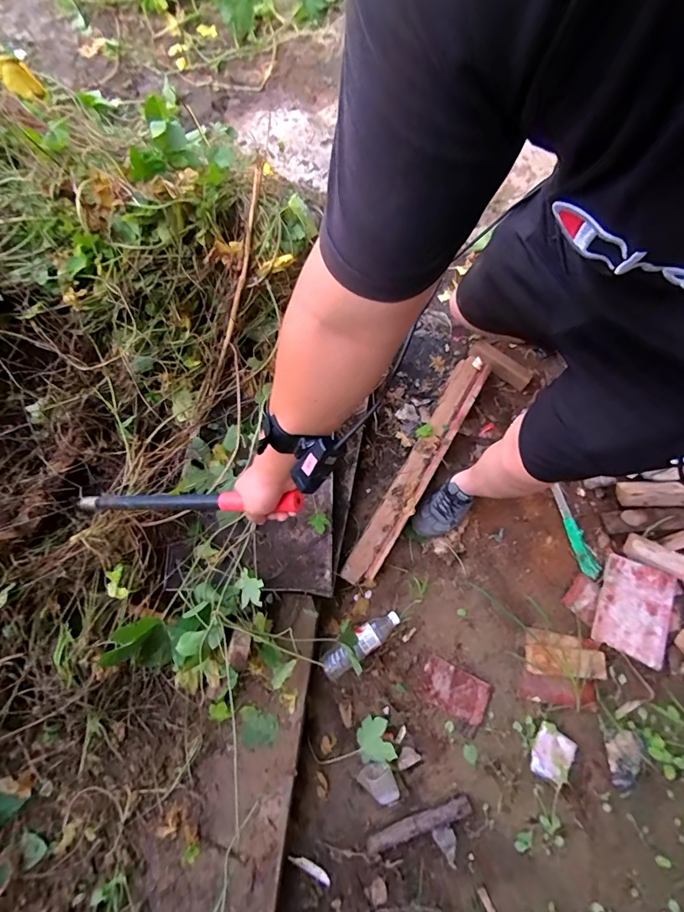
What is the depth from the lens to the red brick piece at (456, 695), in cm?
104.0
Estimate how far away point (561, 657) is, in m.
1.042
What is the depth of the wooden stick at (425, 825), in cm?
96.3
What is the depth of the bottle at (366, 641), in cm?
105.8
